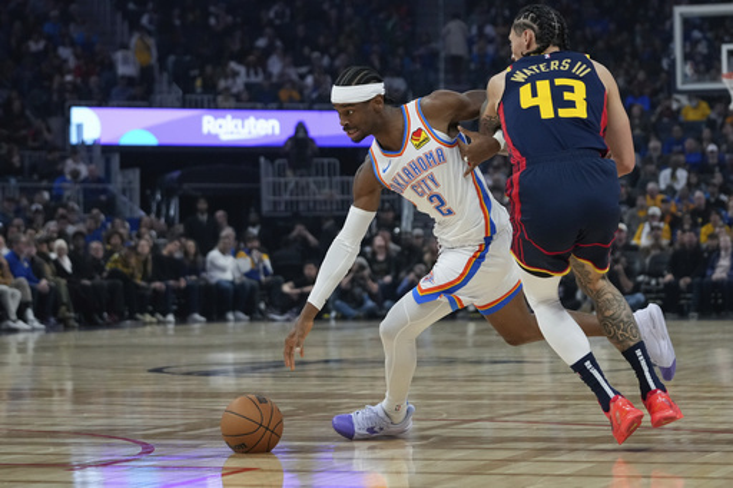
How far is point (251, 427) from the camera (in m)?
5.57
